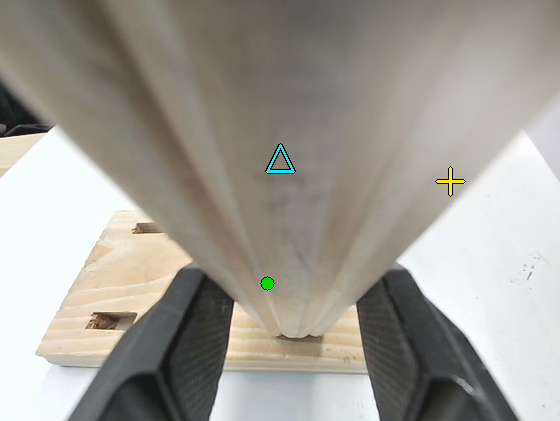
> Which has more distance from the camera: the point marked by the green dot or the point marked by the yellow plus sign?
the point marked by the green dot
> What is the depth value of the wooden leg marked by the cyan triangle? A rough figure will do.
Depth: 39 millimeters.
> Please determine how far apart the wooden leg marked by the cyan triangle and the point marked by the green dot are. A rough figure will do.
About 35 millimeters, straight-line.
